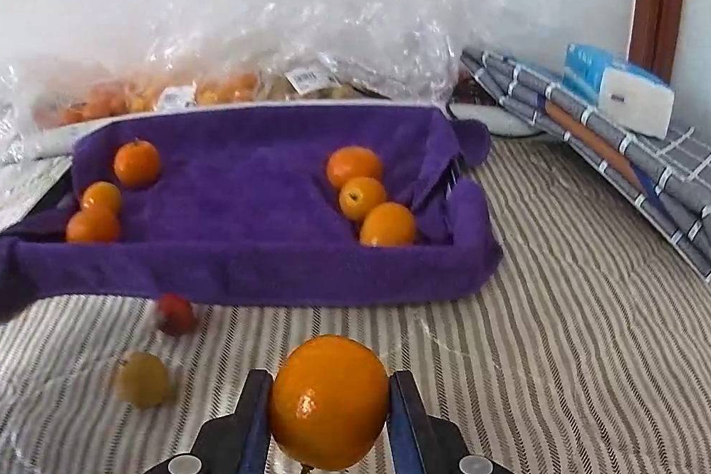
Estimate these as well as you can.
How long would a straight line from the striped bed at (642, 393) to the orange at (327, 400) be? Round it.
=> 20 centimeters
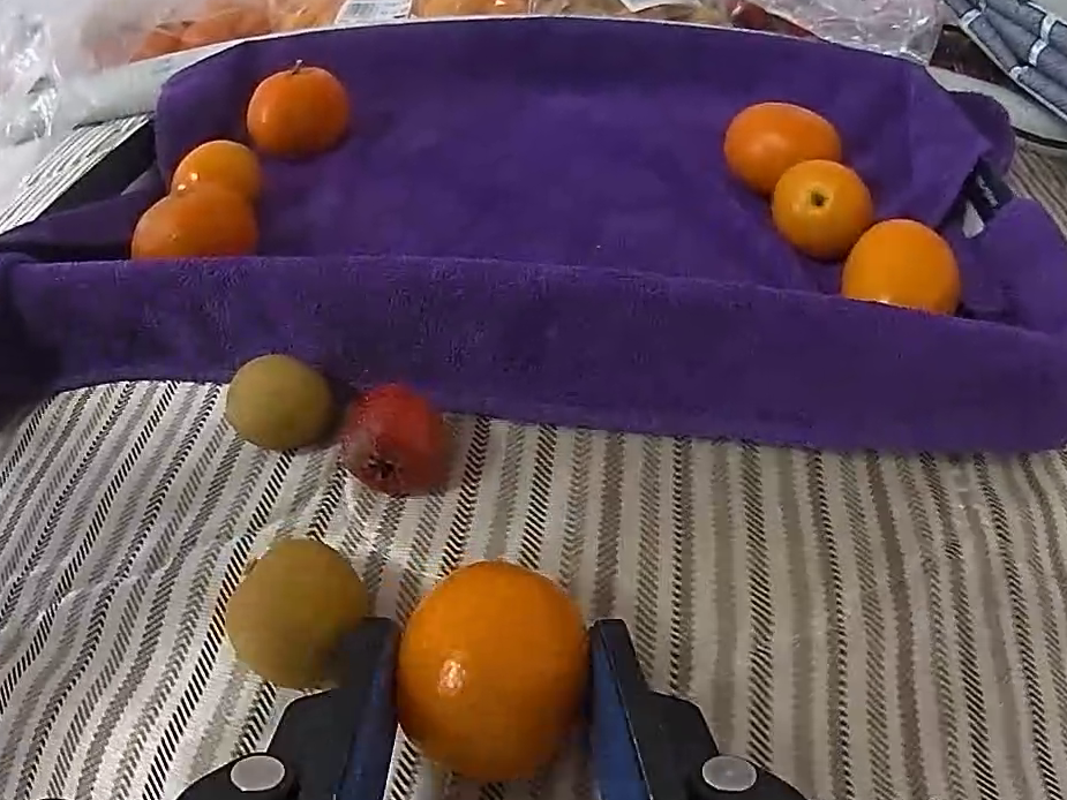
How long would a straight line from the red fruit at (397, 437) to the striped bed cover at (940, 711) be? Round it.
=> 12 centimeters
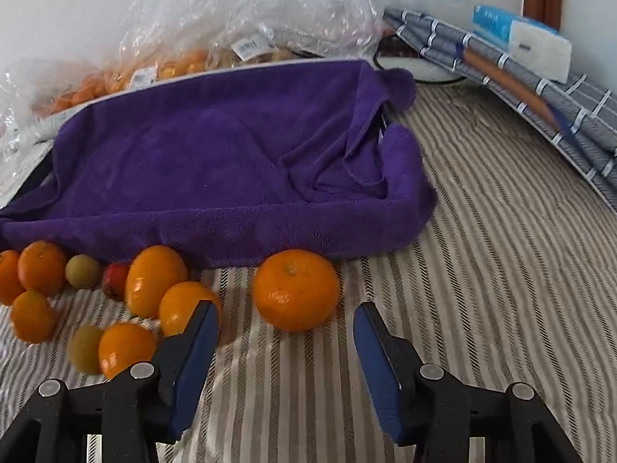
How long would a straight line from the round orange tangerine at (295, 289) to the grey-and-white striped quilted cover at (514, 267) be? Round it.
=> 13 centimeters
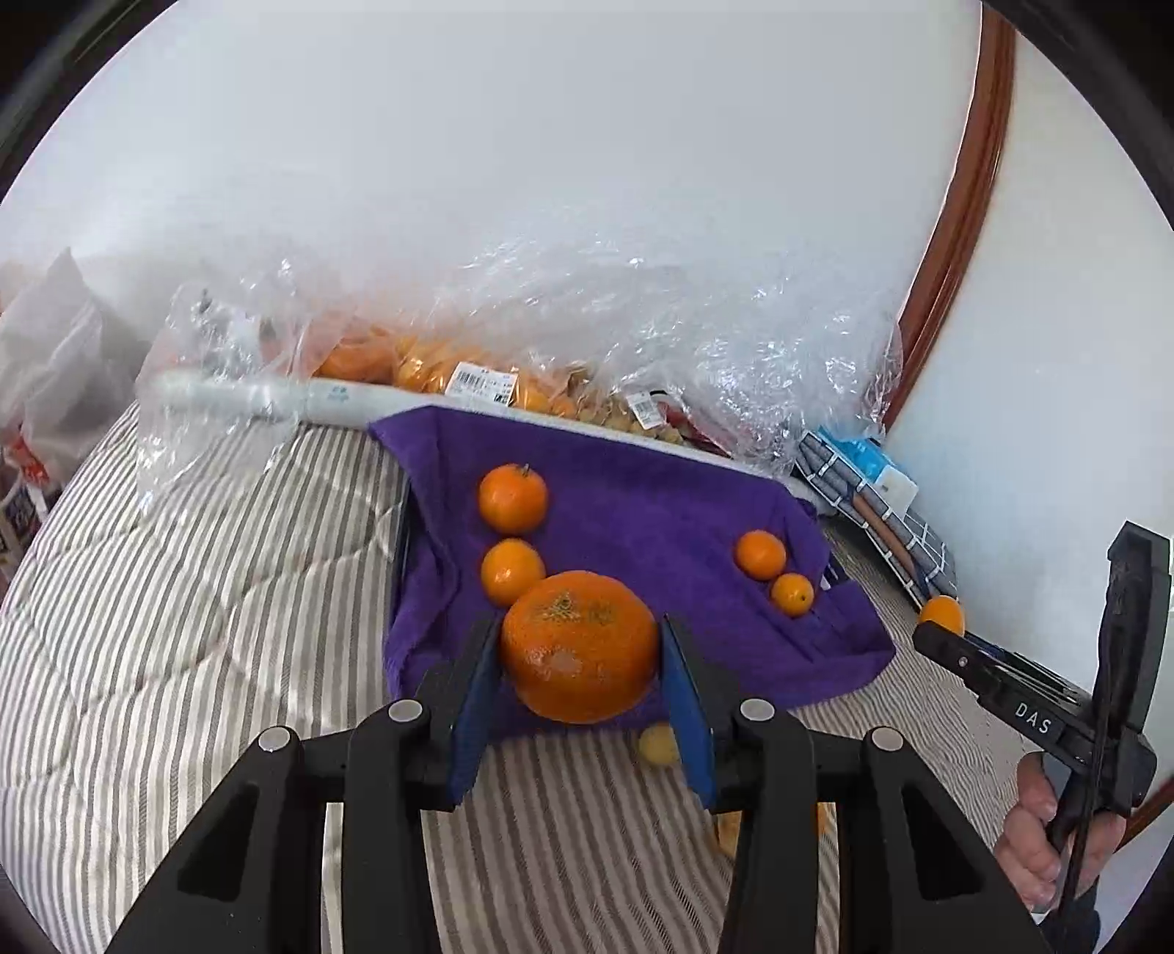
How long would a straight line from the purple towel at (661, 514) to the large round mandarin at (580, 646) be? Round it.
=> 25 centimeters
